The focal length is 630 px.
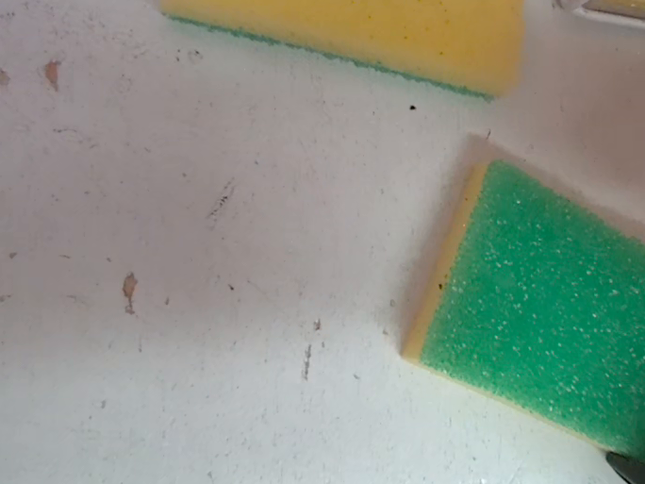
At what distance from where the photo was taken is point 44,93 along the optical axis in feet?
0.662

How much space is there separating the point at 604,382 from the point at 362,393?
0.083m

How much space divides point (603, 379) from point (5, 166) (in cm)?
19.6

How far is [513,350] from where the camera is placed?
0.203 m

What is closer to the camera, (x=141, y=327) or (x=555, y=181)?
(x=141, y=327)

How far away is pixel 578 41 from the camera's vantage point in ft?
0.770

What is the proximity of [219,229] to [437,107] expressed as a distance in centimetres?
8.5

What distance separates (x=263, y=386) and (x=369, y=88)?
9.9 centimetres

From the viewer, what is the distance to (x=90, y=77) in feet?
0.670

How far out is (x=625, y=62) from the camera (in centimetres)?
23.8

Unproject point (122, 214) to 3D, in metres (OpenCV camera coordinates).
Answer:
(-0.057, -0.008, 0.203)

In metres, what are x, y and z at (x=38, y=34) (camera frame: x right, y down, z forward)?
(-0.081, -0.058, 0.202)

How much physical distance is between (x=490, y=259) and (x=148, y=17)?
0.429 feet

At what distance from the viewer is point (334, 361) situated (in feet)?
0.693

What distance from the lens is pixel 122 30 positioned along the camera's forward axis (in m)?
0.207

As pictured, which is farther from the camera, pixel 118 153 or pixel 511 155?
pixel 511 155

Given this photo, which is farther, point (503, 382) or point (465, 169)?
point (465, 169)

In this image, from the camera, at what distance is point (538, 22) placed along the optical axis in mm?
233

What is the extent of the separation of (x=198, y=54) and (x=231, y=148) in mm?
30

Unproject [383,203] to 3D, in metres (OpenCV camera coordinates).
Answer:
(0.023, -0.013, 0.217)

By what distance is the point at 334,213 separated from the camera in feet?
0.703
